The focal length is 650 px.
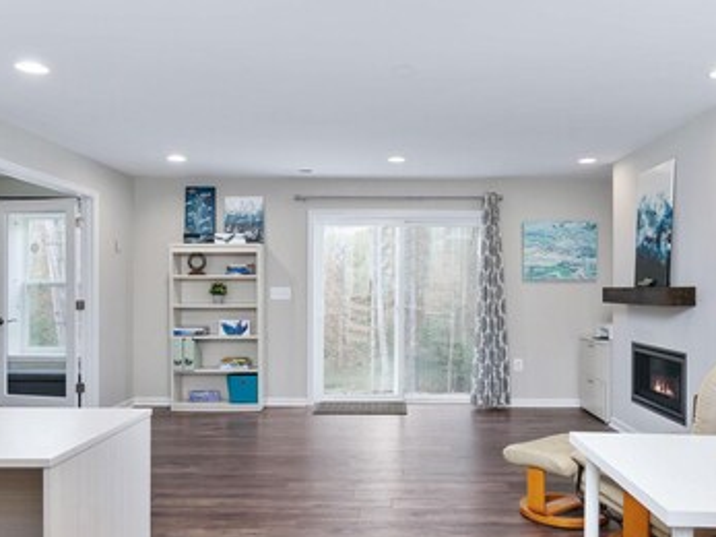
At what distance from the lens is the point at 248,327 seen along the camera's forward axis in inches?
257

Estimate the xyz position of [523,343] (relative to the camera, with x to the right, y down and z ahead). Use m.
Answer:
(1.68, 0.77, 6.46)

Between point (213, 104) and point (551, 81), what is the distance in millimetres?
1988

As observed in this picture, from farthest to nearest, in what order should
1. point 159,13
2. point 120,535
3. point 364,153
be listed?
point 364,153, point 159,13, point 120,535

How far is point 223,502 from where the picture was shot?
355 centimetres

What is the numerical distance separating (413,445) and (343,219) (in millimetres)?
2638

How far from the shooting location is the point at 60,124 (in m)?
4.61

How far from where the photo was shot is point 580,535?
2981 millimetres

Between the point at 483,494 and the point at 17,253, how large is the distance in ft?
15.9

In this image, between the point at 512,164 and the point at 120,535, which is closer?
the point at 120,535

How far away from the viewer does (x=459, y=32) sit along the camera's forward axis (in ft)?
9.33

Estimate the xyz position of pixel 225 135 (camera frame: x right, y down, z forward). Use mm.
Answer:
(-950, -956, 4812)

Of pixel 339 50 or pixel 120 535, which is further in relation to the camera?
pixel 339 50

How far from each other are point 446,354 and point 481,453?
6.68 feet

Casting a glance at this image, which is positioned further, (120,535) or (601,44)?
(601,44)

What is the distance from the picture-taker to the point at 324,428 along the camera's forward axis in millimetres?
5458

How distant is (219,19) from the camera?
2.78 metres

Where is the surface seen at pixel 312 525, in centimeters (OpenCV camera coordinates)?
(-22, 128, 317)

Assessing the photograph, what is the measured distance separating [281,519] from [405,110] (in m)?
2.50

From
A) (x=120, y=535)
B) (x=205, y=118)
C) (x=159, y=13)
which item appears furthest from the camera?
(x=205, y=118)

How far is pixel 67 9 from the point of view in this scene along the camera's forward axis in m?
2.71

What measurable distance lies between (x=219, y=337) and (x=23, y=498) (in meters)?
4.44

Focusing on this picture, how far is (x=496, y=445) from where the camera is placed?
4839mm
